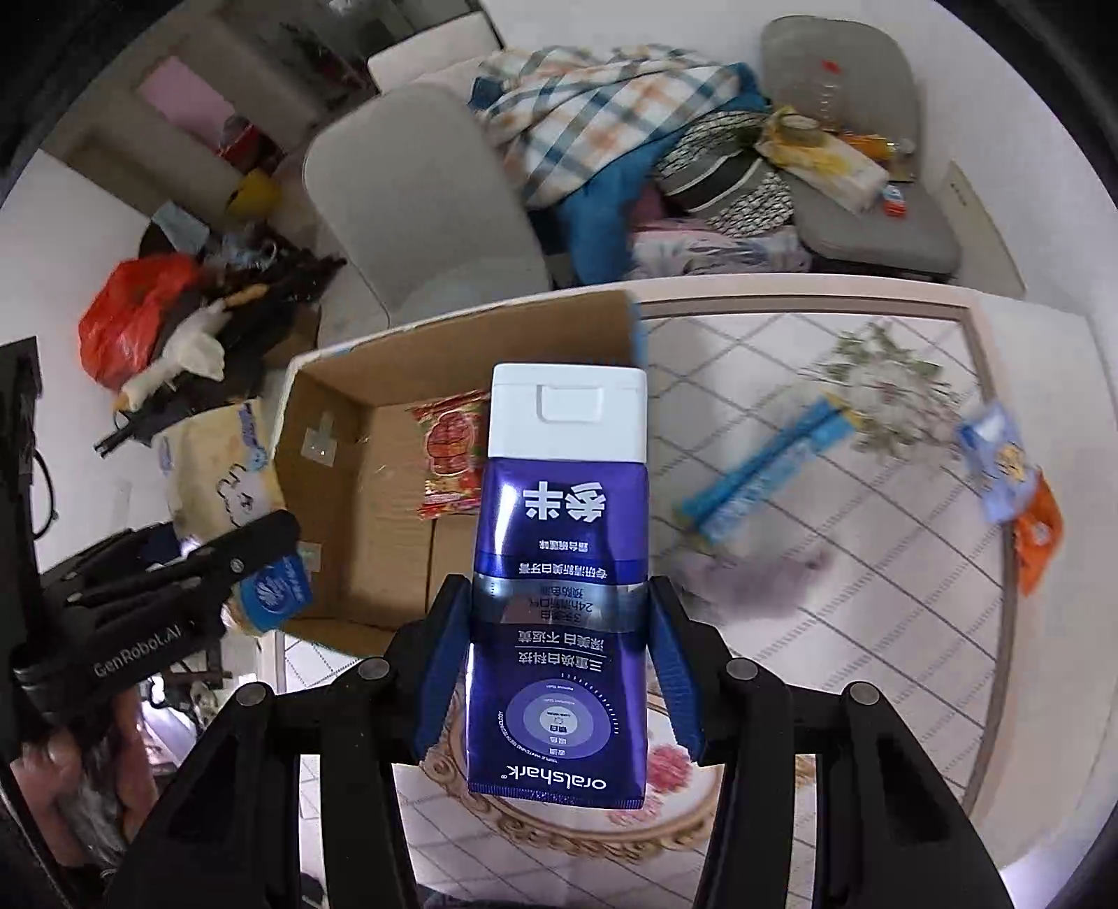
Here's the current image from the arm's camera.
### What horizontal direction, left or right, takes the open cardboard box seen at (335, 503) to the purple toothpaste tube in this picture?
right

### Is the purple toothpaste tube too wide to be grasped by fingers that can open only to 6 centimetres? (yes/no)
no

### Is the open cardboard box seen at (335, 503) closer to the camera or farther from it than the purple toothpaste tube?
farther

